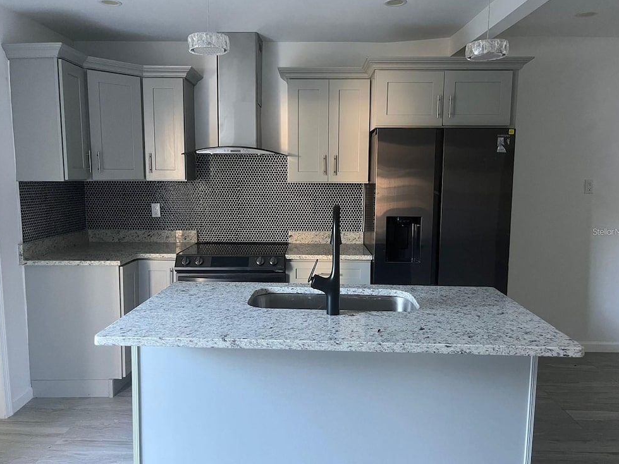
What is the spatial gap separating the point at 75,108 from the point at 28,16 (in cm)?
68

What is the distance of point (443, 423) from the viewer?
1.70 metres

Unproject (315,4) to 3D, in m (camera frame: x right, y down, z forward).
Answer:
(0.04, -1.44, 2.84)

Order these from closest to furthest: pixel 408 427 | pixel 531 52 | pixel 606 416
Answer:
pixel 408 427 < pixel 606 416 < pixel 531 52

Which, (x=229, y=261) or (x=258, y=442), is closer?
(x=258, y=442)

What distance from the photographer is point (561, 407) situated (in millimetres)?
2977

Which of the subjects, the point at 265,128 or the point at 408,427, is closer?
the point at 408,427

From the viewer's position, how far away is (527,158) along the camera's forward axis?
3.75 meters

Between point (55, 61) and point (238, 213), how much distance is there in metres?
1.70

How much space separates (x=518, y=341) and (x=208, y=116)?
3.08 m

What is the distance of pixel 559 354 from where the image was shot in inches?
56.9

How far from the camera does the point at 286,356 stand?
1.71m

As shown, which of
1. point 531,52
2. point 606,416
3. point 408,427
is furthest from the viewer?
point 531,52

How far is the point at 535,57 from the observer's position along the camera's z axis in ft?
11.9

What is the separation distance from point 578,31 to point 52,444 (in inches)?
181

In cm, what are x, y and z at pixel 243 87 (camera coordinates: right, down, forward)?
(-51, -112, 349)

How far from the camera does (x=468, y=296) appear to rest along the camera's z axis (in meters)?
2.09

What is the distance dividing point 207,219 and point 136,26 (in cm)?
157

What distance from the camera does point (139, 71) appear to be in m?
3.38

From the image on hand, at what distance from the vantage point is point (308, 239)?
387 centimetres

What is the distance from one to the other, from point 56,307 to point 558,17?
4.02 meters

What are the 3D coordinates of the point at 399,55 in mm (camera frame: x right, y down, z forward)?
(714, -1392, 3562)

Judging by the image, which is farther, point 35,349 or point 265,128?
point 265,128
